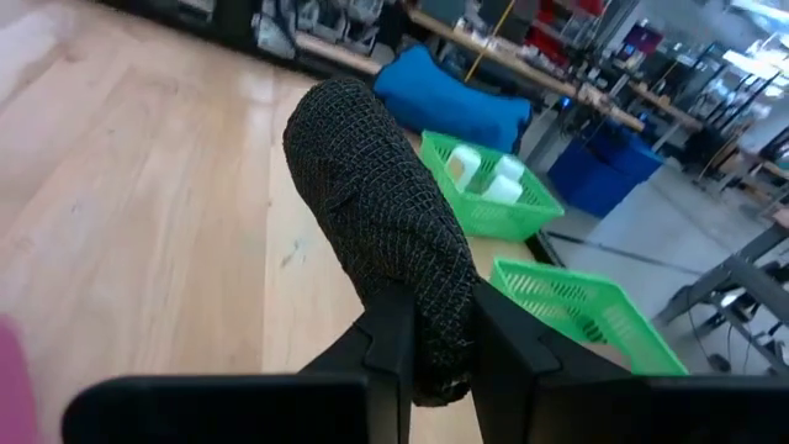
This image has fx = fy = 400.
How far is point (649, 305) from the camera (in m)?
2.397
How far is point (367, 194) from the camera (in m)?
0.109
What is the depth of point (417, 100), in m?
0.544
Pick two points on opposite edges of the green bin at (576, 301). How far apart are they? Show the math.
Real size ≈ 16.0 cm
Edges: (499, 259), (676, 356)
Size in pixels = sqrt((676 - 499)^2 + (356 - 259)^2) = 202 px
